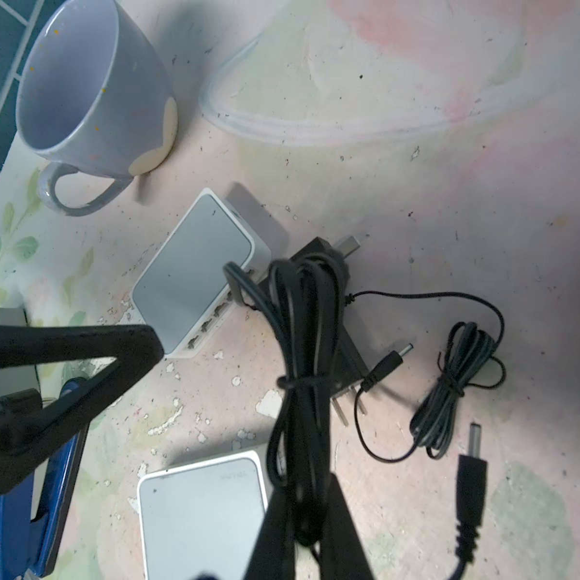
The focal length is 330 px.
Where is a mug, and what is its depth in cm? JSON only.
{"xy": [97, 119], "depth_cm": 21.9}
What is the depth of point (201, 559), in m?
0.199
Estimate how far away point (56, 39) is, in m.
0.261
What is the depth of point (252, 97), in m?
0.263
